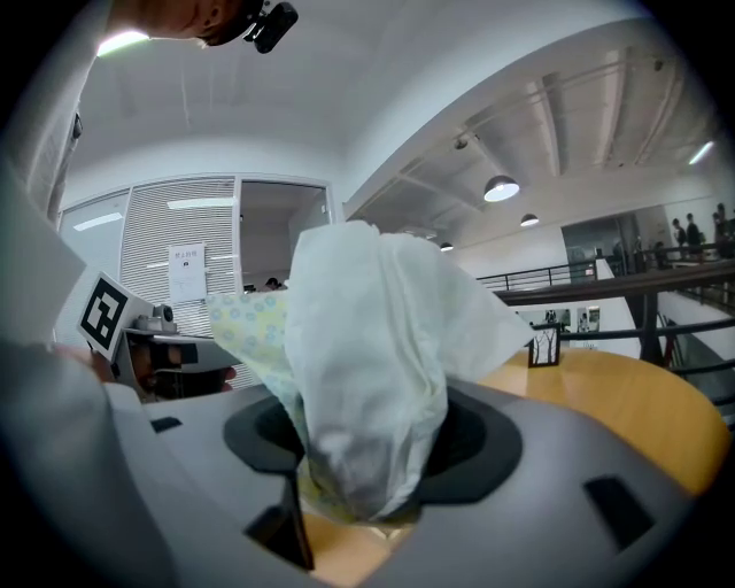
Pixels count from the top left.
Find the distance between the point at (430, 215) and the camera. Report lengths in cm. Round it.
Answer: 487cm
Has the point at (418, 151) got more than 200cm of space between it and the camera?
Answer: no
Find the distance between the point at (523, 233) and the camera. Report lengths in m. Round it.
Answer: 3.60m
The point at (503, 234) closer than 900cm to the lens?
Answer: yes
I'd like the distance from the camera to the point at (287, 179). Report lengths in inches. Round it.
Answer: 54in
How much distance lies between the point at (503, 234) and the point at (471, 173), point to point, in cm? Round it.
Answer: 213cm
